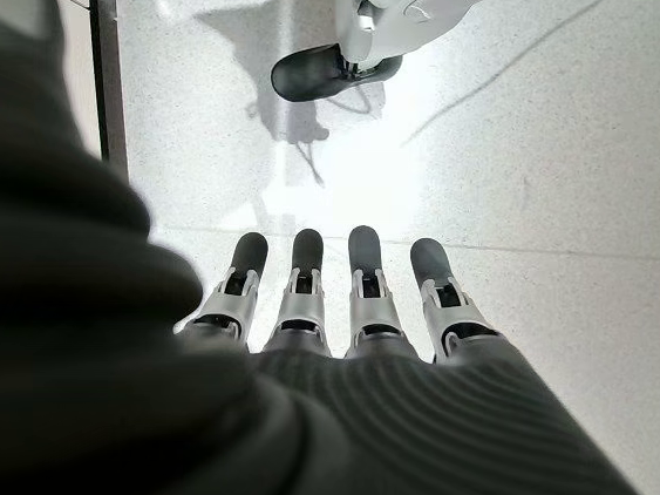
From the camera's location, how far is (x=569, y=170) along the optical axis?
19.25 inches

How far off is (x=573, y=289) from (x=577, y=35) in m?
0.33

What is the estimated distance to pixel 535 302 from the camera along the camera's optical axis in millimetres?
534

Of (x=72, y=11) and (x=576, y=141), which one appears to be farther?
(x=576, y=141)

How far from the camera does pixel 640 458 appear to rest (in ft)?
1.93

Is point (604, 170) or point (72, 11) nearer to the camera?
point (72, 11)

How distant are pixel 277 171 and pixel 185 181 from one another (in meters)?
0.14

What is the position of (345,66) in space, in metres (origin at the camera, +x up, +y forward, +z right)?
(0.220, 0.425, 0.018)

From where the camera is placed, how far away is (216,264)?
53.2 centimetres

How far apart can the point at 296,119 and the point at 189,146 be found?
0.16 m

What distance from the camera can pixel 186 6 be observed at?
0.45 meters

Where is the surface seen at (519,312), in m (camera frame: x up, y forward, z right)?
(-0.096, 0.540, 0.279)

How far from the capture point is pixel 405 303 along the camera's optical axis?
543mm

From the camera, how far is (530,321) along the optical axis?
542 millimetres

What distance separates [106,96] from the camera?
0.45 meters

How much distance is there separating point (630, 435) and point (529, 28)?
0.63 metres

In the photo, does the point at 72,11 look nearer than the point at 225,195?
Yes

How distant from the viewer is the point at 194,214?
514mm

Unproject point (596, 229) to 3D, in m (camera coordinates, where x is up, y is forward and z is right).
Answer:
(0.025, 0.505, 0.362)

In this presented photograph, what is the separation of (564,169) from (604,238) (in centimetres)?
11.4

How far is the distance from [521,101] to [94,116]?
532mm
